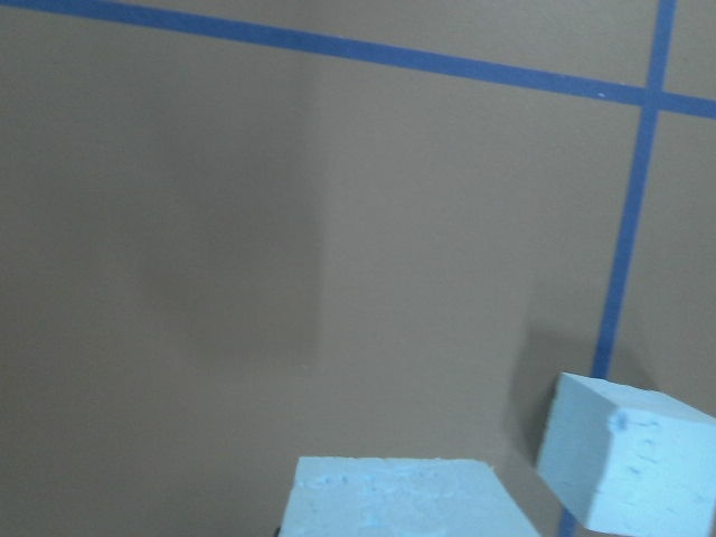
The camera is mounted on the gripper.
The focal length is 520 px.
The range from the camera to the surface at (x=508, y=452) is 29.3 cm.
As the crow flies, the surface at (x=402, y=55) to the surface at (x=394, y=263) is 10.8 cm.
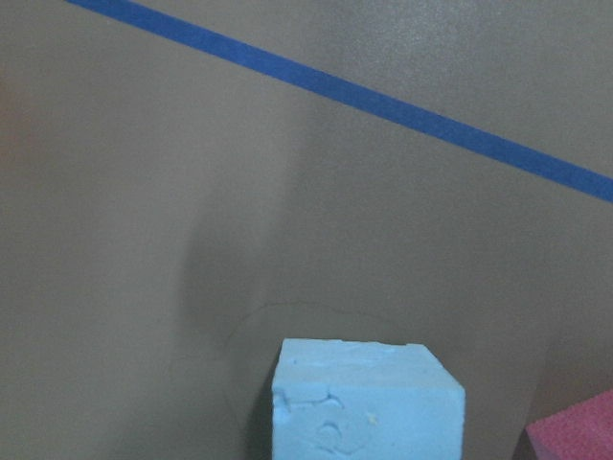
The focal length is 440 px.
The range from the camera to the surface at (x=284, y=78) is 19.9 cm.
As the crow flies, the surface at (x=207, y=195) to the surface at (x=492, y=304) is 13.7 cm.
